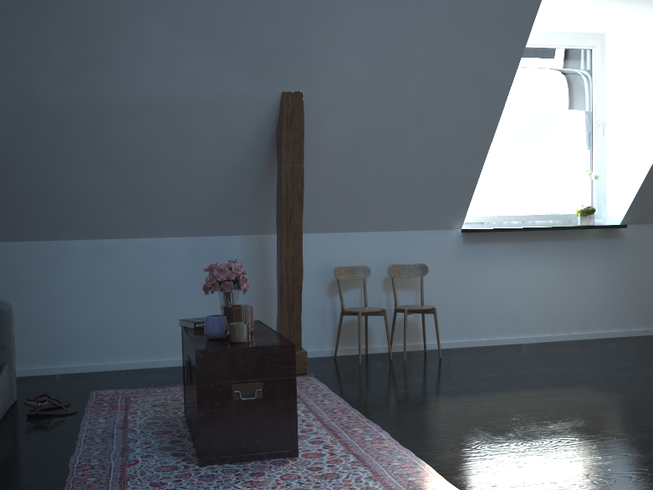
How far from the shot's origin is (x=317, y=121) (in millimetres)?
5002

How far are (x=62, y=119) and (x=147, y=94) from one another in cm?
56

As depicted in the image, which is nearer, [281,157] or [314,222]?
[281,157]

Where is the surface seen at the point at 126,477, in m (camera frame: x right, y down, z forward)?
(-0.80, 0.93, 2.91)

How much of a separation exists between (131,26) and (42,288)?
6.57 feet

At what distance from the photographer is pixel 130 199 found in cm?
509

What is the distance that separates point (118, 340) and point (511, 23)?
344 centimetres

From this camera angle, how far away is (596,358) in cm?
537

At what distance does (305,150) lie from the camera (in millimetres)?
5141

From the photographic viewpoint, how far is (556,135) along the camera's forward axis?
22.1m

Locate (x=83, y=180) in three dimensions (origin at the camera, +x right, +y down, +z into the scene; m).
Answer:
(-1.62, -0.43, 4.91)

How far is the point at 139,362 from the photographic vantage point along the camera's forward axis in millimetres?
5336

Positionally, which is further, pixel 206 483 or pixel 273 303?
pixel 273 303

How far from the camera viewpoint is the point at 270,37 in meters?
4.53

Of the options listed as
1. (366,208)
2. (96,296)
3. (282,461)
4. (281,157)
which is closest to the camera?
(282,461)

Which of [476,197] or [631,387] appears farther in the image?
[476,197]

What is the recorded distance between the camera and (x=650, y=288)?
6.43 metres

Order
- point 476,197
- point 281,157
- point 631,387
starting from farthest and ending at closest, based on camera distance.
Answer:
point 476,197 → point 281,157 → point 631,387

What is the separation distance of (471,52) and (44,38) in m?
2.64

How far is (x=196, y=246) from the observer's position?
17.9 feet

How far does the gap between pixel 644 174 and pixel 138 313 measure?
411cm

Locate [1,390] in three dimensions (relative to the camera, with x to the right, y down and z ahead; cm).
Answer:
(-174, 77, 388)

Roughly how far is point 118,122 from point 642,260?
4456mm
